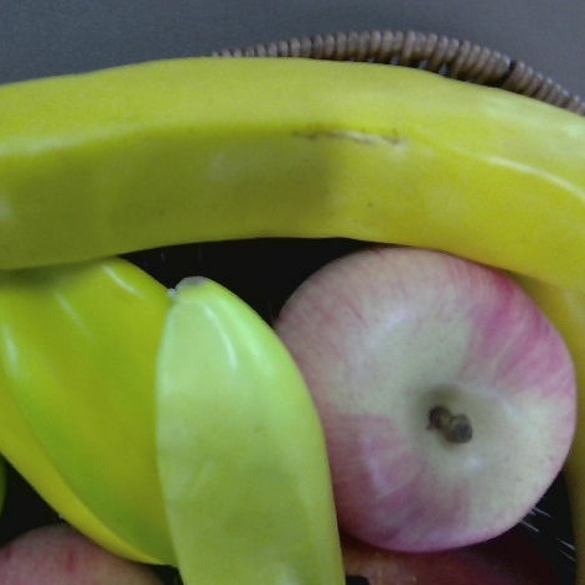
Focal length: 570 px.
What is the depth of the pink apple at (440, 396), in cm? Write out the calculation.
True size ≈ 7.4 cm
Edges: (392, 248), (487, 539)
Size in the image = sqrt((487 - 392)^2 + (539 - 248)^2) = 306 px
Distance = focal length * true size / size in the image = 570 * 7.4 / 306 = 13.8 cm
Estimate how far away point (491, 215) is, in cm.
12.4
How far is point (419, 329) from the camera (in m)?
0.132
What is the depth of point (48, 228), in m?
0.118
